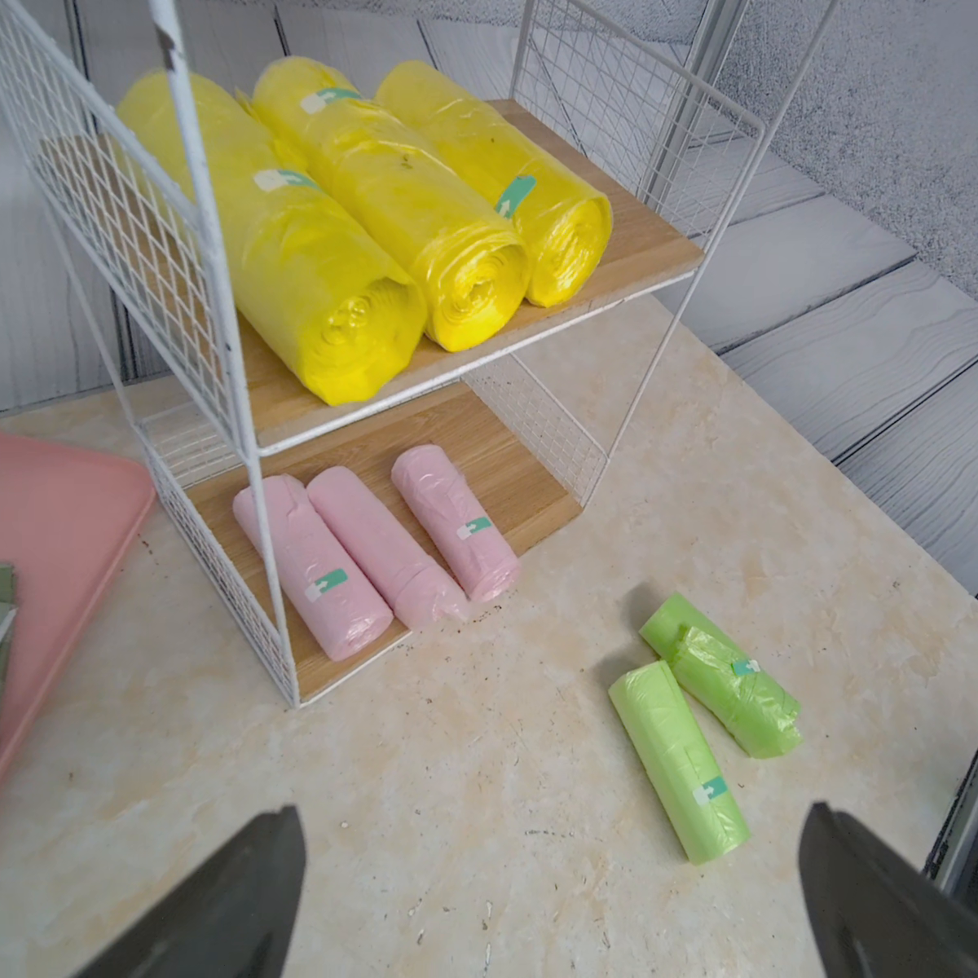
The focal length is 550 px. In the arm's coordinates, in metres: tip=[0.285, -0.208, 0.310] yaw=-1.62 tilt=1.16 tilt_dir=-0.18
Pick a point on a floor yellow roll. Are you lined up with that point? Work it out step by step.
Floor yellow roll: at (557, 212)
Going straight down, the gripper lands at: (396, 938)
Gap right in the picture ≈ 0.011 m
Gap up in the picture ≈ 0.226 m
Picture right, in the arm's axes = (cos(yaw), sin(yaw)) = (cos(-1.62), sin(-1.62)) = (-0.049, -0.999)
Picture up, in the arm's axes = (-sin(yaw), cos(yaw)) = (0.999, -0.049)
Move = gap right × picture right + gap up × picture up = 0.011 × (-0.049, -0.999) + 0.226 × (0.999, -0.049) = (0.225, -0.022) m
Goal = tip + move = (0.285, -0.208) + (0.225, -0.022) = (0.510, -0.230) m
Distance to move = √(0.225² + (-0.022)²) = 0.226 m
Lined up (within 0.02 m)? 0.226 ≥ 0.02, so no
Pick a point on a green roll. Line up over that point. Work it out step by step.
Green roll: at (645, 694)
Going straight down, the gripper lands at: (396, 938)
Gap right in the picture ≈ 0.158 m
Gap up in the picture ≈ 0.138 m
Picture right, in the arm's axes = (cos(yaw), sin(yaw)) = (cos(-1.62), sin(-1.62)) = (-0.049, -0.999)
Picture up, in the arm's axes = (-sin(yaw), cos(yaw)) = (0.999, -0.049)
Move = gap right × picture right + gap up × picture up = 0.158 × (-0.049, -0.999) + 0.138 × (0.999, -0.049) = (0.130, -0.165) m
Goal = tip + move = (0.285, -0.208) + (0.130, -0.165) = (0.415, -0.373) m
Distance to move = √(0.130² + (-0.165)²) = 0.210 m
Already lined up (within 0.02 m)? 0.210 ≥ 0.02, so no
